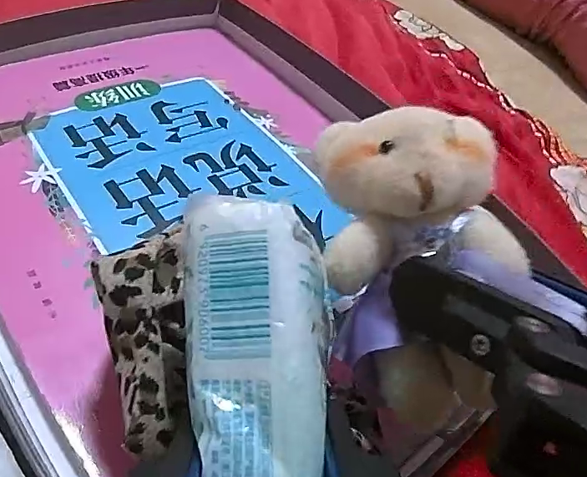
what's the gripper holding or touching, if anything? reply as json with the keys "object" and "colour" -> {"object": "plastic-wrapped pack with a barcode", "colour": "white and pale teal"}
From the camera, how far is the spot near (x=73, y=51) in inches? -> about 11.3 in
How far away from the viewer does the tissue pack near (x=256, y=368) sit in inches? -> about 3.6 in
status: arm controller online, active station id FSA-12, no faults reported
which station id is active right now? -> the active station id is FSA-12.
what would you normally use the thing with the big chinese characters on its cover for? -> practising speaking and writing
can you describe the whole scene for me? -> a pink book with a blue title panel lies in a dark-edged tray or frame on a red flowered cloth. in front of it are a leopard-print item, a plastic-wrapped pack with a barcode and a small cream teddy bear in a lilac dress. part of a black gripper pokes in from the right.
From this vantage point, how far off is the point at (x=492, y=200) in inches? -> about 9.4 in
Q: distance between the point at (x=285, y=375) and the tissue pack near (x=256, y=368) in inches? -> about 0.2 in
